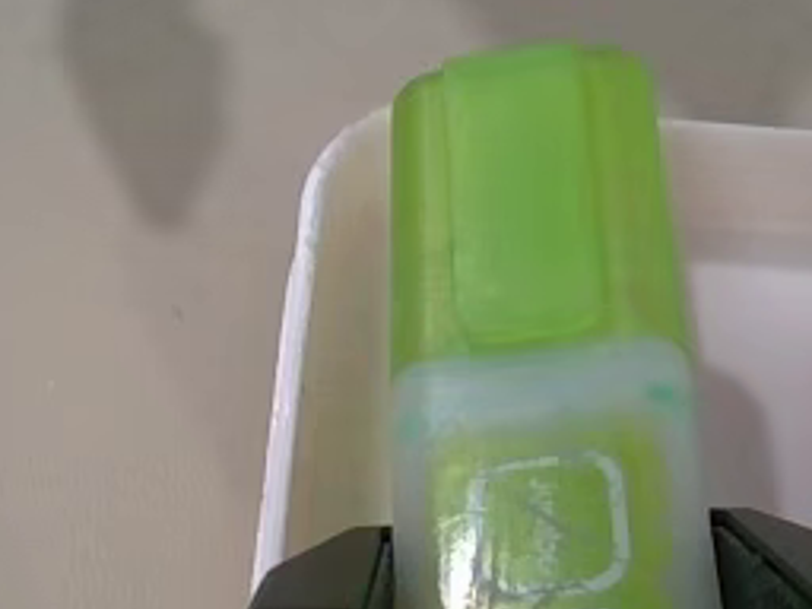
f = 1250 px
The width of the lid at 528,185 is 2.4 cm.
In camera coordinates, the lid at 528,185 has a depth of 10.9 cm.
